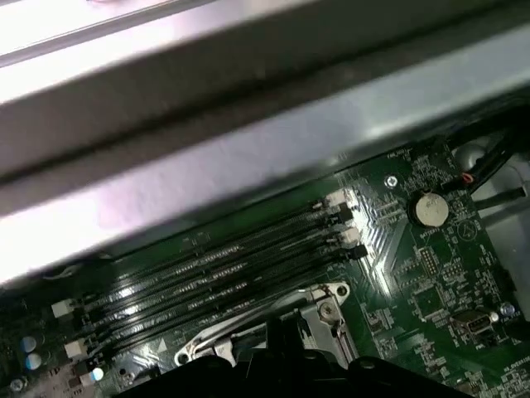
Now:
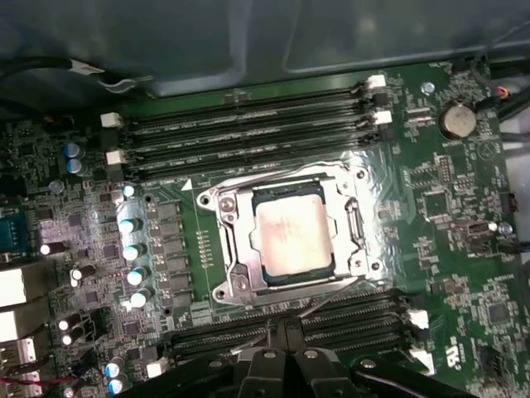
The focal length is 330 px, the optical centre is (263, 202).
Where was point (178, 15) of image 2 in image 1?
hidden
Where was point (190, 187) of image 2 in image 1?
[164, 348]
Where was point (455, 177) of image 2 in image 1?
[441, 266]
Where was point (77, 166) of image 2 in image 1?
[37, 361]
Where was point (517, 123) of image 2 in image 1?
[491, 185]
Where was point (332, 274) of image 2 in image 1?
out of view
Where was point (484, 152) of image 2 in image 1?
[465, 232]
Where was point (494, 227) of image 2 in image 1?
[496, 317]
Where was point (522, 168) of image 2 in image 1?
[508, 232]
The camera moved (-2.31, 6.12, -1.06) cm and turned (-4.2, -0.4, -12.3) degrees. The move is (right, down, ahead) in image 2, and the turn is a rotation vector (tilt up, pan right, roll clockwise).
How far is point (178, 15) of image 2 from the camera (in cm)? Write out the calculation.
In image 1: hidden, so can't triangulate
Estimated depth ~ 12.2 cm
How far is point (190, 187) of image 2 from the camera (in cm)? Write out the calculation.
In image 1: (164, 348)
Lens distortion: small
Without the rotation = (164, 348) rotated by (4.2, 0.4, 12.3) degrees = (144, 297)
Disparity in y = 297 - 187 = 110 px
Pixels from centre = 297 - 202 = 95 px
Depth = (focal length * move down - pixels from centre * move ahead) / disparity = (330 * 6.12 - 95 * (-1.06)) / 110 = (2019.6 - (-100.7)) / 110 = 2120.3 / 110 = 19.3 cm
